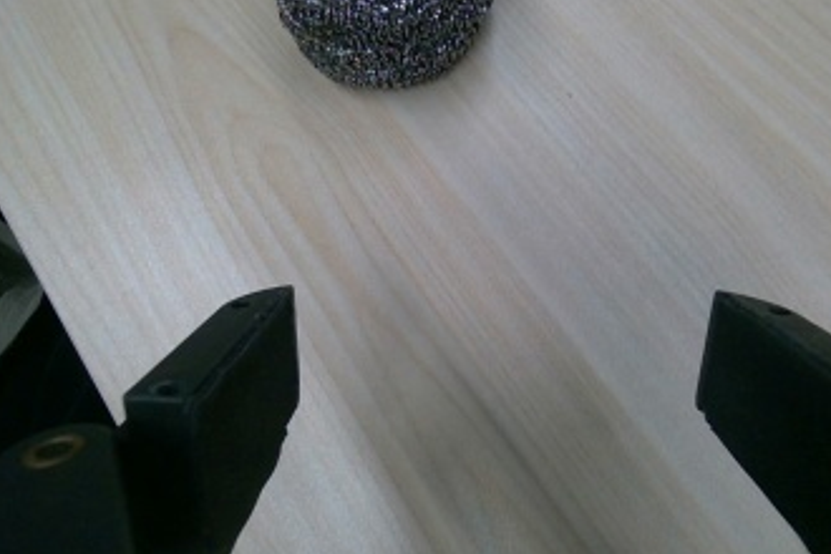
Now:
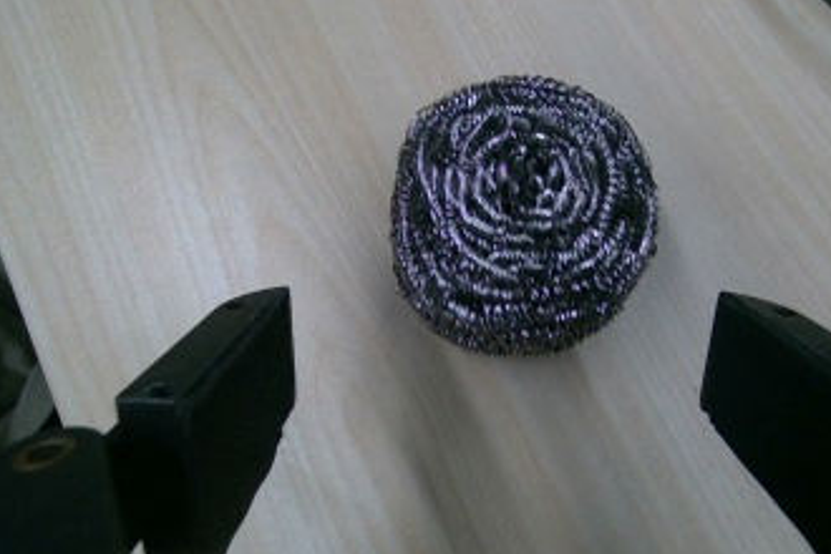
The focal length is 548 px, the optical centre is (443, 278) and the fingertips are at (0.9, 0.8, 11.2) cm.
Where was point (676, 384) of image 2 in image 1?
[550, 91]
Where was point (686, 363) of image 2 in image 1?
[556, 75]
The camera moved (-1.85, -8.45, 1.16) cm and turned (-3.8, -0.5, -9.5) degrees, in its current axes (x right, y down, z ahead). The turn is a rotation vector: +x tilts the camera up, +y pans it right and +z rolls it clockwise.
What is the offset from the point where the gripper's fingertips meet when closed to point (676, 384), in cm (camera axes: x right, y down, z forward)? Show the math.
In image 1: (550, 91)
Lens distortion: small
Without the rotation = (550, 91) rotated by (3.8, 0.5, 9.5) degrees = (591, 71)
Parallax in y = 71 - 384 = -313 px
Pixels from centre = 71 - 278 = -207 px
Depth = (focal length × move down - pixels from centre × move ahead) / parallax = (548 × (-8.45) - (-207) × 1.16) / (-313) = (-4630.6 - (-240.12)) / (-313) = -4390.48 / (-313) = 14.0 cm
Right of the camera = (x - centre x) × depth / focal length = (676 - 443) × 14.0 / 548 = 6.0 cm
Down from the camera = (y - centre y) × depth / focal length = (384 - 278) × 14.0 / 548 = 2.7 cm
Offset = (right, down, depth) - fingertips = (6.0, 2.7, 14.0) - (0.9, 0.8, 11.2) = (5.1, 1.9, 2.8) cm
Between the fingers? no
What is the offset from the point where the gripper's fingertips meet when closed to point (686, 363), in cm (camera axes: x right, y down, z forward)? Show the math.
In image 1: (556, 75)
Lens distortion: small
Without the rotation = (556, 75) rotated by (3.8, 0.5, 9.5) degrees = (600, 55)
Parallax in y = 55 - 363 = -308 px
Pixels from centre = 55 - 278 = -223 px
Depth = (focal length × move down - pixels from centre × move ahead) / parallax = (548 × (-8.45) - (-223) × 1.16) / (-308) = (-4630.6 - (-258.68)) / (-308) = -4371.92 / (-308) = 14.2 cm
Right of the camera = (x - centre x) × depth / focal length = (686 - 443) × 14.2 / 548 = 6.3 cm
Down from the camera = (y - centre y) × depth / focal length = (363 - 278) × 14.2 / 548 = 2.2 cm
Offset = (right, down, depth) - fingertips = (6.3, 2.2, 14.2) - (0.9, 0.8, 11.2) = (5.4, 1.4, 3.0) cm
Between the fingers? no
